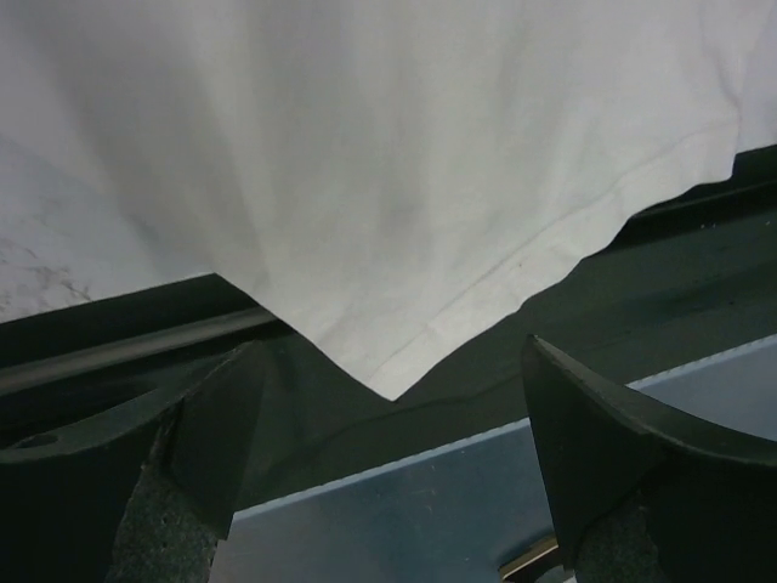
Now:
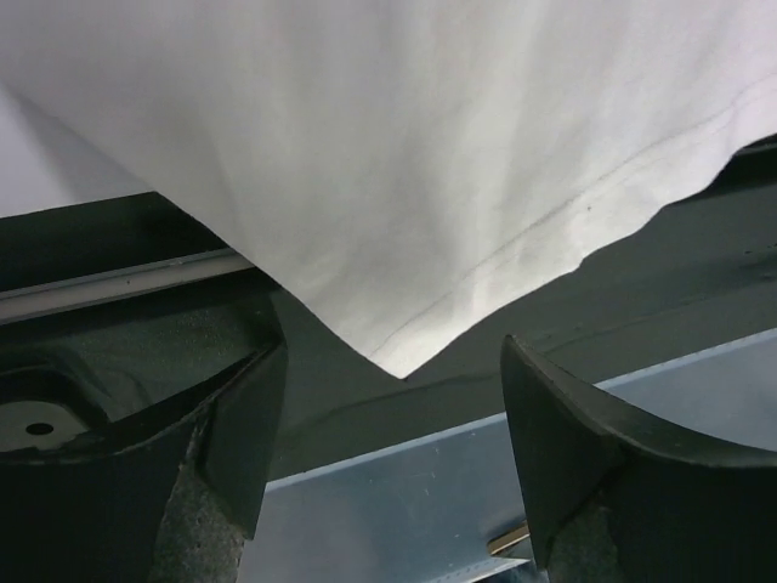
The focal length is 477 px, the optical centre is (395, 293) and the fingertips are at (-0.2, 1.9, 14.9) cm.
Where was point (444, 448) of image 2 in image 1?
[439, 465]
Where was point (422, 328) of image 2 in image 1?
[404, 360]
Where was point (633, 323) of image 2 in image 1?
[583, 351]
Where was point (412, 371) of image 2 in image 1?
[400, 394]
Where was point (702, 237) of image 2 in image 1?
[624, 279]
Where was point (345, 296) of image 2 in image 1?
[343, 337]
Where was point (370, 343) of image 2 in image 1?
[365, 372]
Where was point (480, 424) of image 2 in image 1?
[469, 442]
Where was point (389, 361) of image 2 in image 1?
[380, 386]
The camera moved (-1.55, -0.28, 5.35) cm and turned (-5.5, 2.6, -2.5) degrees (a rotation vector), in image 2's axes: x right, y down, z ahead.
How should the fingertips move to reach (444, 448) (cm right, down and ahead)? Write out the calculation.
In image 1: (439, 465)
Lens distortion: small
With the camera's turn undone = (439, 465) rotated by (5.5, -2.6, 2.5) degrees = (410, 416)
Disparity in x = 410 - 444 = -34 px
Pixels from centre = 410 - 395 = 15 px
Depth = (focal length * move right - pixels from centre * move ahead) / disparity = (477 * (-1.55) - 15 * 5.35) / (-34) = (-739.35 - 80.25) / (-34) = -819.6 / (-34) = 24.1 cm
Right of the camera = (x - centre x) * depth / focal length = (444 - 395) * 24.1 / 477 = 2.5 cm
Down from the camera = (y - centre y) * depth / focal length = (448 - 293) * 24.1 / 477 = 7.8 cm
From the fingertips = (right, down, depth) - fingertips = (2.5, 7.8, 24.1) - (-0.2, 1.9, 14.9) = (2.7, 5.9, 9.2) cm
Between the fingers? no
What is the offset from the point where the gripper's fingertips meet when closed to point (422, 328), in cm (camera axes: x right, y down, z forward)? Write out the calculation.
In image 1: (404, 360)
Lens distortion: small
With the camera's turn undone = (404, 360) rotated by (5.5, -2.6, 2.5) degrees = (380, 314)
Disparity in x = 380 - 422 = -42 px
Pixels from centre = 380 - 395 = -15 px
Depth = (focal length * move right - pixels from centre * move ahead) / disparity = (477 * (-1.55) - (-15) * 5.35) / (-42) = (-739.35 - (-80.25)) / (-42) = -659.1 / (-42) = 15.7 cm
Right of the camera = (x - centre x) * depth / focal length = (422 - 395) * 15.7 / 477 = 0.9 cm
Down from the camera = (y - centre y) * depth / focal length = (328 - 293) * 15.7 / 477 = 1.2 cm
From the fingertips = (right, down, depth) - fingertips = (0.9, 1.2, 15.7) - (-0.2, 1.9, 14.9) = (1.1, -0.7, 0.8) cm
Between the fingers? maybe
